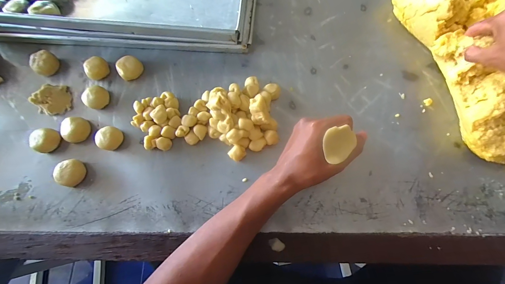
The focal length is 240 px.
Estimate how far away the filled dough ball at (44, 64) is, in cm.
41.4
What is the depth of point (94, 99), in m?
0.38
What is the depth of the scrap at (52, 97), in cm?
39.1
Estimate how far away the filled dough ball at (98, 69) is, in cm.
40.7
